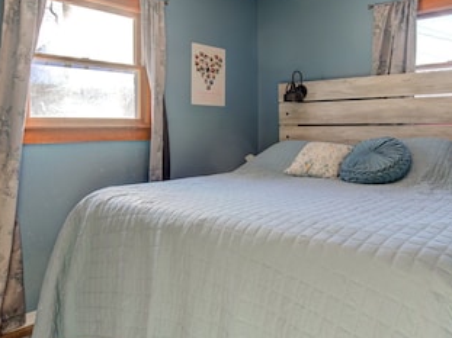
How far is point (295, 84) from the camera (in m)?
3.71
